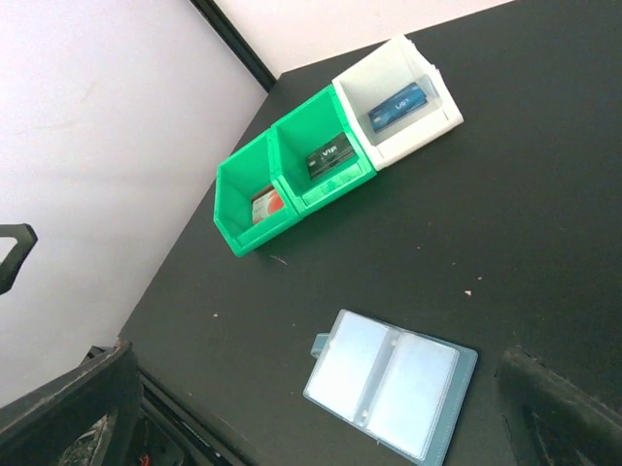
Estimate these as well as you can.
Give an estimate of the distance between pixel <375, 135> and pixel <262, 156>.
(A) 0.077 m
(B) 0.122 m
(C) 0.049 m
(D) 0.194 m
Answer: D
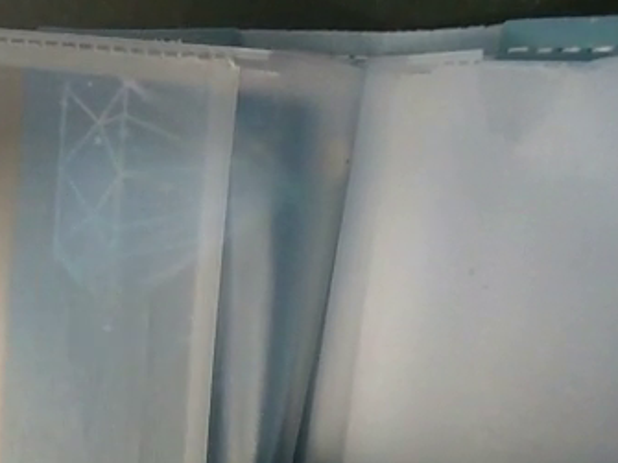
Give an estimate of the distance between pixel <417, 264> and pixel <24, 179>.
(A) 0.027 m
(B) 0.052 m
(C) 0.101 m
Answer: B
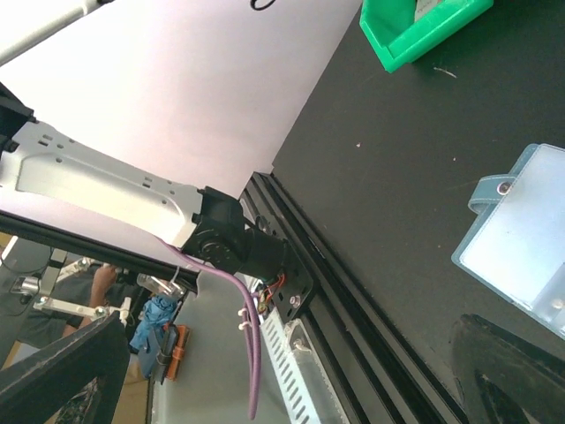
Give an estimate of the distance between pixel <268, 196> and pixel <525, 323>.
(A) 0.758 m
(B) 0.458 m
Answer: B
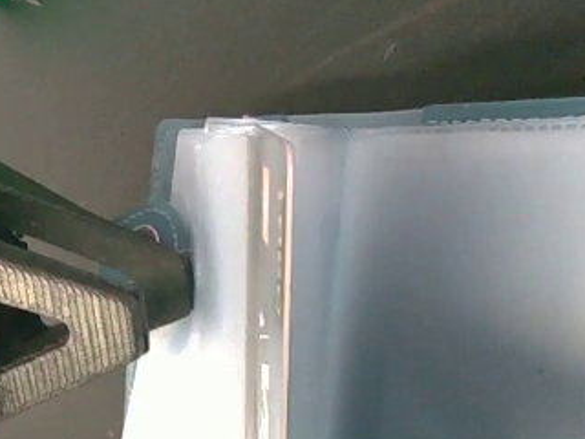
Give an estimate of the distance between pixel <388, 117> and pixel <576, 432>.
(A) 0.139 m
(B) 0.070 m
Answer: B
